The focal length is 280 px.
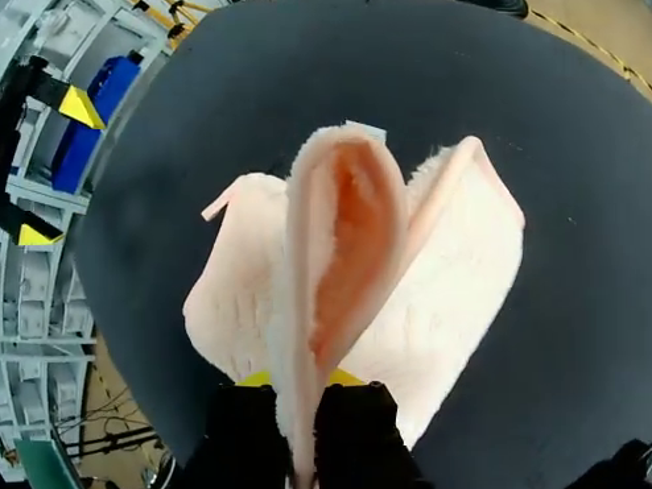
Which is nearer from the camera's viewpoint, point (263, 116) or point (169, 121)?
point (263, 116)

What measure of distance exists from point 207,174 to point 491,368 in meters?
0.330

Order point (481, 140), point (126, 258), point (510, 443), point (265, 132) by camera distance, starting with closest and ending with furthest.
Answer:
point (510, 443), point (481, 140), point (265, 132), point (126, 258)

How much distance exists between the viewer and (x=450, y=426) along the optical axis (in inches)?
6.06

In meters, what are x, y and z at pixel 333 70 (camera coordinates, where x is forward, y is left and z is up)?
(0.261, -0.011, 0.191)

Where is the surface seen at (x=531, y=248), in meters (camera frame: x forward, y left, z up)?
(0.161, -0.149, 0.000)

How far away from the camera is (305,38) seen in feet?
0.956

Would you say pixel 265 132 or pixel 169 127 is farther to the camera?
pixel 169 127

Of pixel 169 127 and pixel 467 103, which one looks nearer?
pixel 467 103

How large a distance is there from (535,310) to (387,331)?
11.2cm

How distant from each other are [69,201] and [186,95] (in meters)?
1.669

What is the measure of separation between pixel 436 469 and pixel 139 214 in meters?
0.461

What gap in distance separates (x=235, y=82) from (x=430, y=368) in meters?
0.388

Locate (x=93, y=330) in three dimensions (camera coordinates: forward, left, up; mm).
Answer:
(1659, 1968, -700)

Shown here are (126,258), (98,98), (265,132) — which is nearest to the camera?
(265,132)

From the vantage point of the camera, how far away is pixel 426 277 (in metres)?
0.155

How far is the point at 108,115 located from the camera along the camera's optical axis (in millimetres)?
1111

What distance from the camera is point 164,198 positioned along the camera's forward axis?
1.039 ft

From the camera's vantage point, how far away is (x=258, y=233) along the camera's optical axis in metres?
0.178

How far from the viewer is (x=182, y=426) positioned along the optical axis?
0.249 metres

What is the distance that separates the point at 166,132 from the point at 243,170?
0.203 m

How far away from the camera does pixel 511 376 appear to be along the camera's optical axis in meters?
0.146

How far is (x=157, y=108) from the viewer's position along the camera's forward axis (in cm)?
39.4
